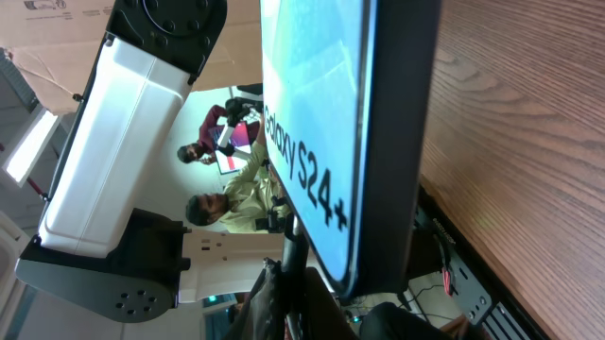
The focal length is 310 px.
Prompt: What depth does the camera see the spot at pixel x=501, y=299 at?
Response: About 13.5 inches.

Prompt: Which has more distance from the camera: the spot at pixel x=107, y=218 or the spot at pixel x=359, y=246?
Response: I'd go with the spot at pixel x=107, y=218.

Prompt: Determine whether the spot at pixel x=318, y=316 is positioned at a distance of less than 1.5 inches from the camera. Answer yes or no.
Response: no

